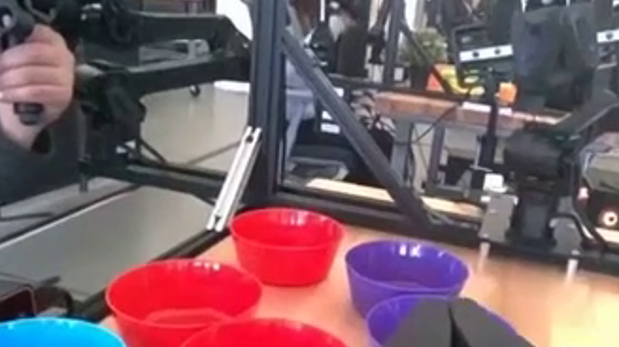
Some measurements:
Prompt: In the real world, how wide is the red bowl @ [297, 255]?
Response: 12.1 centimetres.

